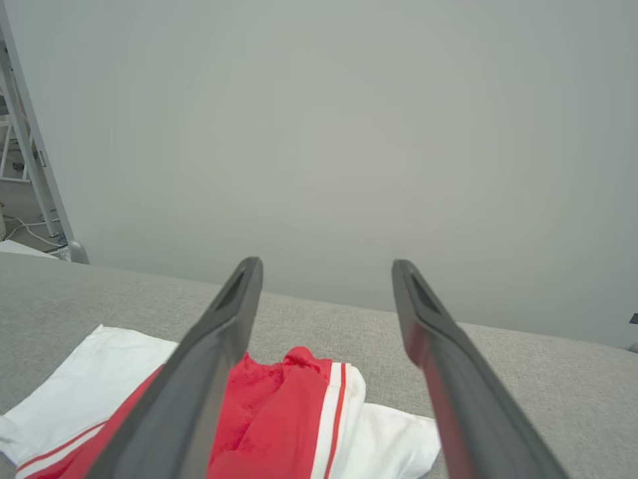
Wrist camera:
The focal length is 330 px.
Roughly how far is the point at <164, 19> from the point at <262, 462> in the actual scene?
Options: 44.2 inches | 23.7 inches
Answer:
23.7 inches
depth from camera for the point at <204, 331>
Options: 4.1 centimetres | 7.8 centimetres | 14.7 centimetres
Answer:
7.8 centimetres
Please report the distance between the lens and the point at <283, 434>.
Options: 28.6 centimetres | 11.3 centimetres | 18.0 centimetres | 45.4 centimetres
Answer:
18.0 centimetres
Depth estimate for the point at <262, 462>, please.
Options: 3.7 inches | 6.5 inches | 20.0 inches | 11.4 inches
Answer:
6.5 inches
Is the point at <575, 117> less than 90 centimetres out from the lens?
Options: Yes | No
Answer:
Yes
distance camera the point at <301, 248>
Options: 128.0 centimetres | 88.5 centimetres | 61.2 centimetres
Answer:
61.2 centimetres
